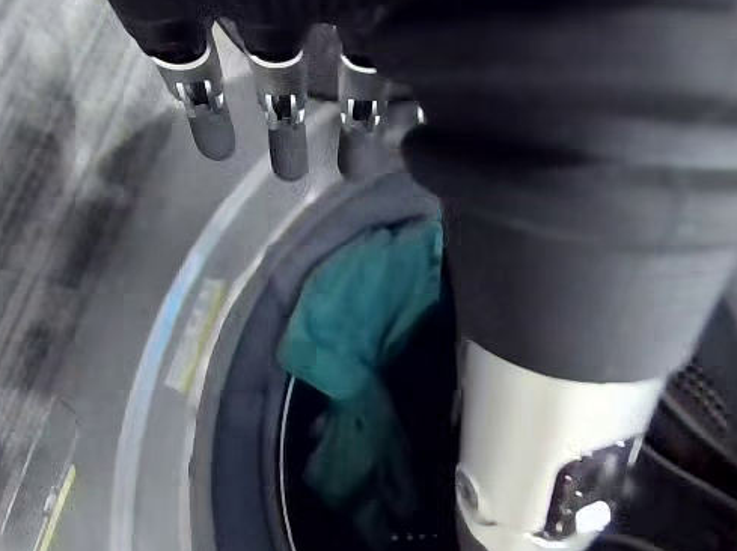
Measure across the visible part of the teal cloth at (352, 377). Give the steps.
True span ≈ 19.5 cm
Edges: (339, 508), (368, 234)
Span in pixels = √((368 - 339)² + (508 - 234)²) = 276 px
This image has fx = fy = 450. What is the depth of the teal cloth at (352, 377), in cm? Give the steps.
Distance = focal length · true span / span in pixels = 450 · 19.5 / 276 = 31.8 cm
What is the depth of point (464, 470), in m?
0.086
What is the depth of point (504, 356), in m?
0.071
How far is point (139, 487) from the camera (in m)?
0.338
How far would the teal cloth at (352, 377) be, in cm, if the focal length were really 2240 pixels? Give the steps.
Distance = focal length · true span / span in pixels = 2240 · 19.5 / 276 = 158.3 cm
